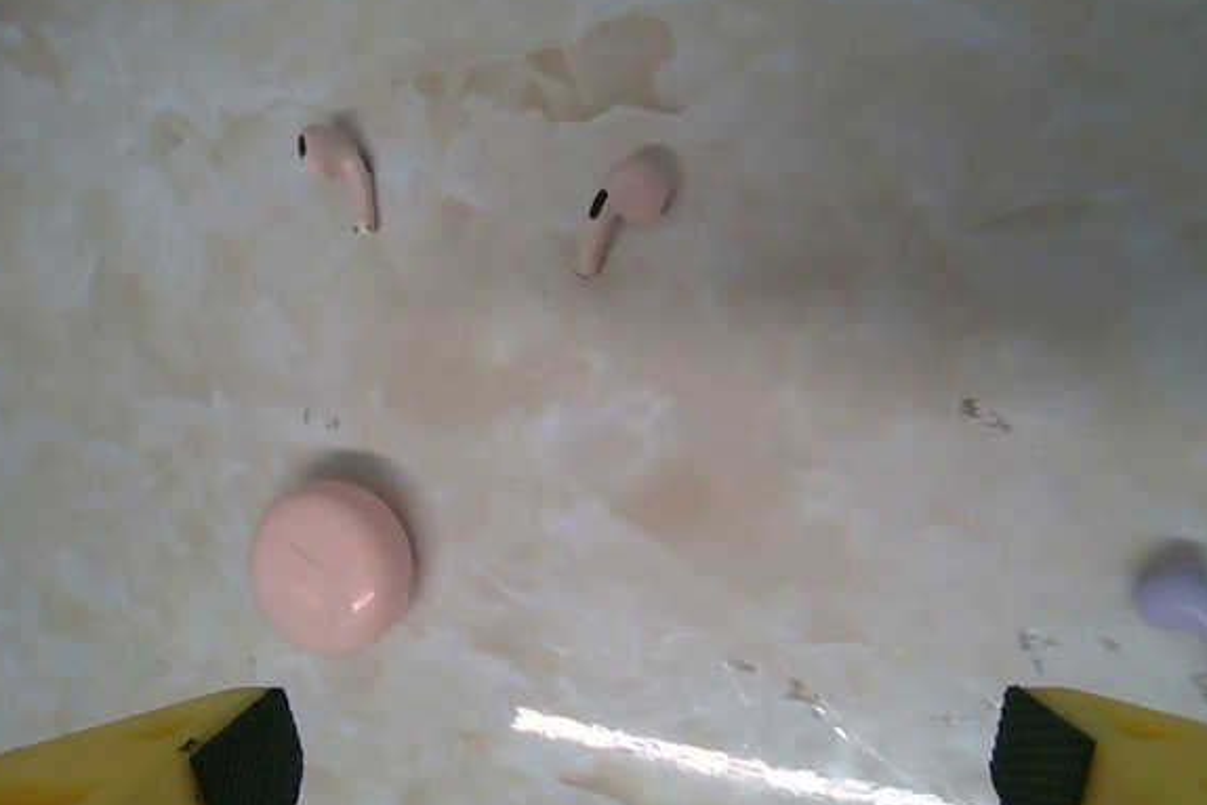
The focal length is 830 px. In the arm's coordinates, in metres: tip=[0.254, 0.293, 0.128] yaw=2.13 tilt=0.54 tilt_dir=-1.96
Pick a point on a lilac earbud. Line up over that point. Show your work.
Lilac earbud: pixel (1195, 608)
Where the gripper would land: (801, 550)
Error right in the image ≈ 0.084 m
Error up in the image ≈ -0.007 m
Image right, in the arm's axes = (cos(yaw), sin(yaw)) = (cos(2.13), sin(2.13)) = (-0.531, 0.848)
Image up, in the arm's axes = (-sin(yaw), cos(yaw)) = (-0.848, -0.531)
Move = error right * image right + error up * image up = 0.084 * (-0.531, 0.848) + (-0.007) * (-0.848, -0.531) = (-0.039, 0.075) m
Goal = tip + move = (0.254, 0.293) + (-0.039, 0.075) = (0.215, 0.368) m
Distance to move = sqrt((-0.039)^2 + 0.075^2) = 0.085 m
Already lined up (within 0.02 m)? 0.085 >= 0.02, so no
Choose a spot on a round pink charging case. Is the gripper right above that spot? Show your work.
Round pink charging case: pixel (333, 566)
Where the gripper would land: (801, 550)
Error right in the image ≈ -0.122 m
Error up in the image ≈ -0.007 m
Image right, in the arm's axes = (cos(yaw), sin(yaw)) = (cos(2.13), sin(2.13)) = (-0.531, 0.848)
Image up, in the arm's axes = (-sin(yaw), cos(yaw)) = (-0.848, -0.531)
Move = error right * image right + error up * image up = -0.122 * (-0.531, 0.848) + (-0.007) * (-0.848, -0.531) = (0.071, -0.100) m
Goal = tip + move = (0.254, 0.293) + (0.071, -0.100) = (0.325, 0.193) m
Distance to move = sqrt(0.071^2 + (-0.100)^2) = 0.123 m
Lined up (within 0.02 m)? 0.123 >= 0.02, so no
